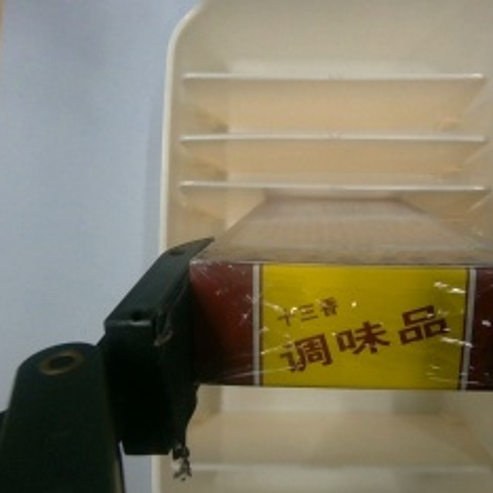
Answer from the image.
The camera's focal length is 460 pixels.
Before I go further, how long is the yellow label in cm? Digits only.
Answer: 3.6
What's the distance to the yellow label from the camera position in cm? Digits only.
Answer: 7.9
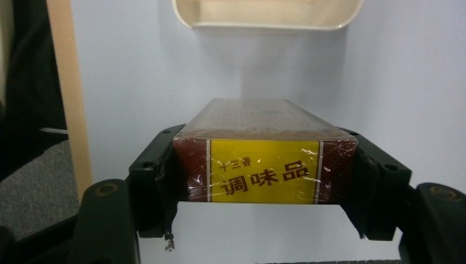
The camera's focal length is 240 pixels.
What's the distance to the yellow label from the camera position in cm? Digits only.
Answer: 7.9
